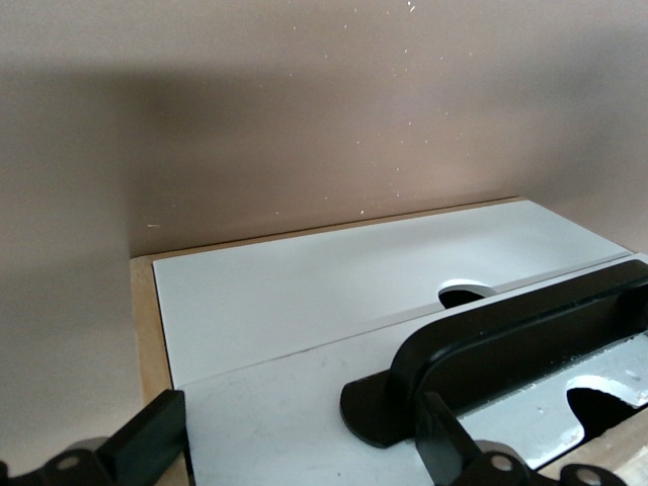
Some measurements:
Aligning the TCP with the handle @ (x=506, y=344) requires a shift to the right.
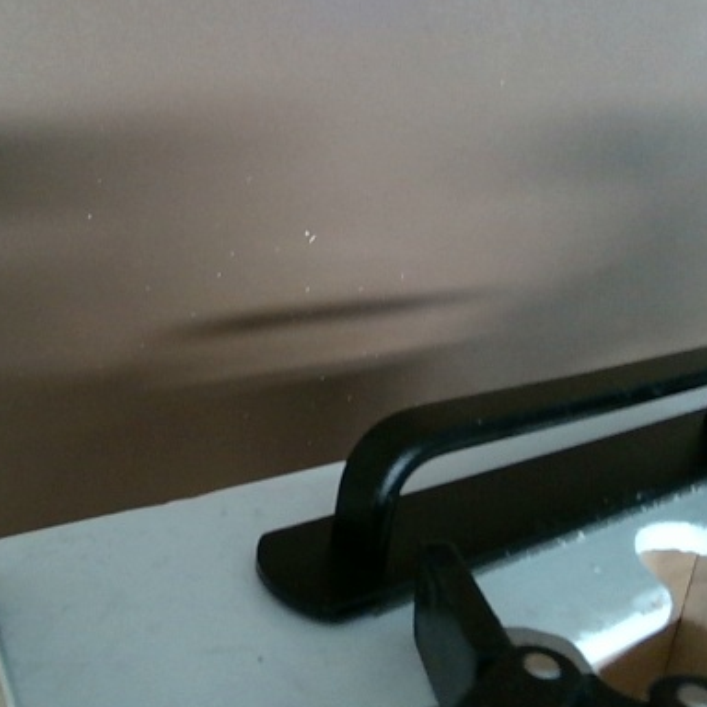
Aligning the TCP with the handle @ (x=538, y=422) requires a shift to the right.
